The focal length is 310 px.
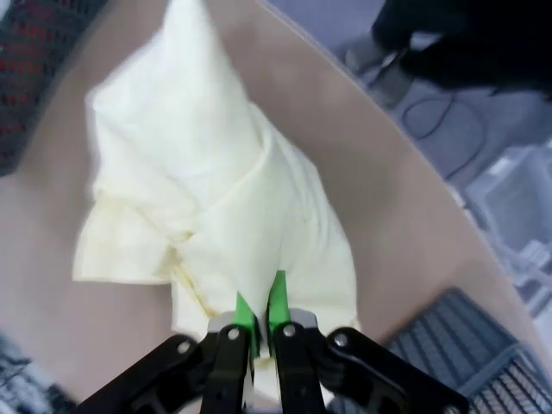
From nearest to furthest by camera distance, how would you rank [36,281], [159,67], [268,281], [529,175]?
[159,67] < [268,281] < [36,281] < [529,175]

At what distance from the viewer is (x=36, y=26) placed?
0.531 ft

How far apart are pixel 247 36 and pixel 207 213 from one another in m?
0.183

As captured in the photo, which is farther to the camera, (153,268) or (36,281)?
(36,281)

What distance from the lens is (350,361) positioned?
0.291 feet

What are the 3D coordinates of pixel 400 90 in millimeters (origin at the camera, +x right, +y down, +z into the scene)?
(454, -451, 1021)

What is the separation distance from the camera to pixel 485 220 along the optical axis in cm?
109.1

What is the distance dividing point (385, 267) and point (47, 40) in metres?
0.380

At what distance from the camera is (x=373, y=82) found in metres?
1.033

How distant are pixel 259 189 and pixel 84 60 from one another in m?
0.259

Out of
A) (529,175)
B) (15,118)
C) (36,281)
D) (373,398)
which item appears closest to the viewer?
(373,398)

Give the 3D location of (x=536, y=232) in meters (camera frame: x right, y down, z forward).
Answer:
(1.217, 0.082, 1.103)

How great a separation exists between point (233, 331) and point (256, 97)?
20.1 cm

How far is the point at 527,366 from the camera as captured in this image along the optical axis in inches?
10.86

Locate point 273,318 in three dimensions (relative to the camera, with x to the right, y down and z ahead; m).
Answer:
(-0.001, 0.039, 0.115)

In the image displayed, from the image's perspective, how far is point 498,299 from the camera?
29.7 centimetres

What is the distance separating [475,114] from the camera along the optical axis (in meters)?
1.041

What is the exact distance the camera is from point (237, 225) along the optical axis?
0.404 feet

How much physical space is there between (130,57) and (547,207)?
5.187 feet

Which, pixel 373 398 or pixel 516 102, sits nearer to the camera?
pixel 373 398

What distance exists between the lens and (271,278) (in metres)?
0.131

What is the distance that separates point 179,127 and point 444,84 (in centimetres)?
72.4

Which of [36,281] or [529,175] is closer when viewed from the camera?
[36,281]
